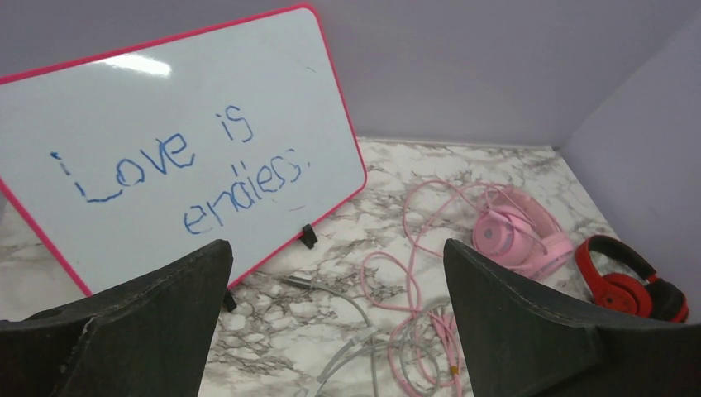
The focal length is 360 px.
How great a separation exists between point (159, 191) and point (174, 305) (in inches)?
13.56

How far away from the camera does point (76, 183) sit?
34.7 cm

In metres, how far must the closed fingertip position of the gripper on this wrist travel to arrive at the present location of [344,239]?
0.446

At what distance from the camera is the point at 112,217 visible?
371 millimetres

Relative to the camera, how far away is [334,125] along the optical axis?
56.7cm

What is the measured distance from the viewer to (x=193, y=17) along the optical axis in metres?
0.494

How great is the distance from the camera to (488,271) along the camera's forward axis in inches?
4.14

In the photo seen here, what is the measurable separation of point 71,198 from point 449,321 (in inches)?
19.99

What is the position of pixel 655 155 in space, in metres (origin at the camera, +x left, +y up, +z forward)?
(-0.636, 0.098, 0.744)

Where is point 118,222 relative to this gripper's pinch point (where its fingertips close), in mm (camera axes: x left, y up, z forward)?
(242, -3, 226)

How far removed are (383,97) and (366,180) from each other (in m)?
0.178

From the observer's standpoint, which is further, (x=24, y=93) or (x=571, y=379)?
(x=24, y=93)

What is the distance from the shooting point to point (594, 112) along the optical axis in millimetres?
864

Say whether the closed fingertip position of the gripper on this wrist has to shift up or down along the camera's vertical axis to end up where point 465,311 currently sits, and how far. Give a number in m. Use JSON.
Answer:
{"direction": "down", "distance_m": 0.018}

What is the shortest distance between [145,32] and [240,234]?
316 millimetres

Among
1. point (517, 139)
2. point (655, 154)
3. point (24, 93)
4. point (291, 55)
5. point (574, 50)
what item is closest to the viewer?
point (24, 93)

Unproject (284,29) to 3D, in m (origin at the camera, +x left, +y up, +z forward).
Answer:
(0.095, 0.237, 0.486)

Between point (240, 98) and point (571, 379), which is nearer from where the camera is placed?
point (571, 379)

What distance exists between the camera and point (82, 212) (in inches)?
13.85

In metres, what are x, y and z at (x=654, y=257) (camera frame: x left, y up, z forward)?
(-0.639, -0.117, 0.752)

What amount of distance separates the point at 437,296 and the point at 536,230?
10.95 inches

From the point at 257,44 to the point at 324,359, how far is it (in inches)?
16.66

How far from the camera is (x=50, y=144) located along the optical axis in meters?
0.330

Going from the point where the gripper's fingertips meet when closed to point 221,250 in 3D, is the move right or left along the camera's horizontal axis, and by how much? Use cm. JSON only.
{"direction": "left", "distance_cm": 4.5}

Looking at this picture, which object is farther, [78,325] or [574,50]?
[574,50]

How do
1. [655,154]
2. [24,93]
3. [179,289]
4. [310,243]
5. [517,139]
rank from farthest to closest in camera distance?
[517,139]
[655,154]
[310,243]
[24,93]
[179,289]

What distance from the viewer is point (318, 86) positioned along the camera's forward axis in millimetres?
537
